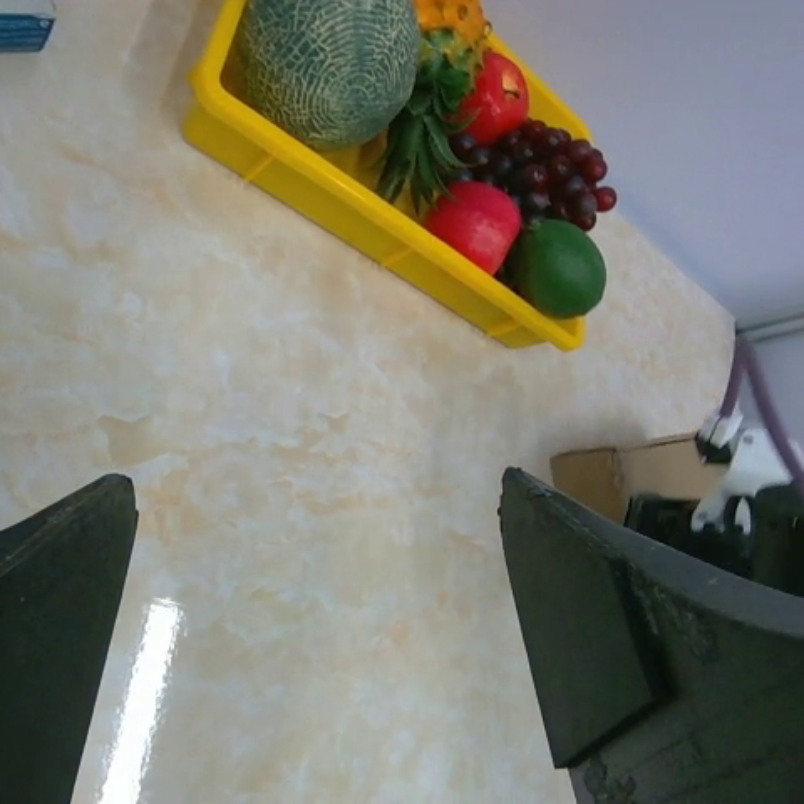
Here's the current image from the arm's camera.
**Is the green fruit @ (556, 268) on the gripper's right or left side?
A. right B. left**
A

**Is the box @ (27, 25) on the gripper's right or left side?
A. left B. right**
A

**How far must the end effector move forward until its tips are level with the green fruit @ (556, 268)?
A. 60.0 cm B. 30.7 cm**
B

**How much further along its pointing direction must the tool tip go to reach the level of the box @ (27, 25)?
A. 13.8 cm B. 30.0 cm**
B

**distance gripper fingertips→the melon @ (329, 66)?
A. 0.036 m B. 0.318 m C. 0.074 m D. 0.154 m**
B

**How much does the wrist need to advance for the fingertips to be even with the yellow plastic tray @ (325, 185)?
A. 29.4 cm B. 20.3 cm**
A

